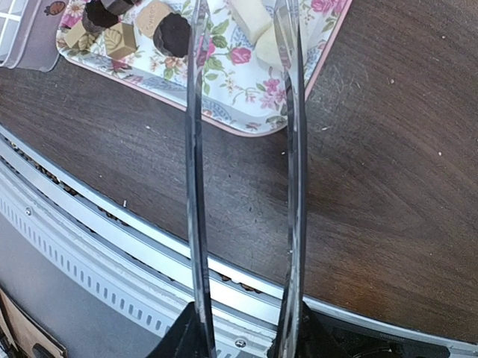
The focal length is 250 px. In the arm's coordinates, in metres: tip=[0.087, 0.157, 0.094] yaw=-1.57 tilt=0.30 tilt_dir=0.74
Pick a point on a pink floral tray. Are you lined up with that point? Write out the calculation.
Pink floral tray: at (244, 98)
Spot straight below the gripper: (271, 230)
Gap right in the picture ≈ -0.017 m
Gap up in the picture ≈ 0.090 m
Picture right, in the arm's axes = (cos(yaw), sin(yaw)) = (cos(-1.57), sin(-1.57)) = (0.001, -1.000)
Picture up, in the arm's axes = (-sin(yaw), cos(yaw)) = (1.000, 0.001)
Move = gap right × picture right + gap up × picture up = -0.017 × (0.001, -1.000) + 0.090 × (1.000, 0.001) = (0.090, 0.017) m
Target = tip + move = (0.087, 0.157) + (0.090, 0.017) = (0.177, 0.174) m
Length of the move = √(0.090² + 0.017²) = 0.092 m
Lined up (within 0.02 m)? 0.092 ≥ 0.02, so no
